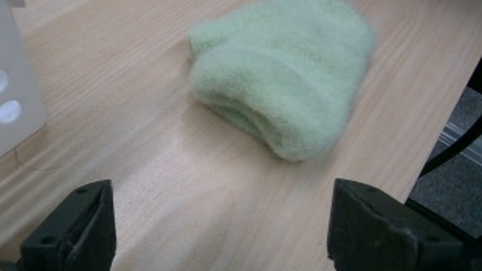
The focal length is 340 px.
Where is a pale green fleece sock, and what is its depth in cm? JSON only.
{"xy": [282, 53], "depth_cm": 15.5}
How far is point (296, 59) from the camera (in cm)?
15.4
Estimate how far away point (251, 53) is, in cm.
14.2
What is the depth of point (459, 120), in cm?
100.9
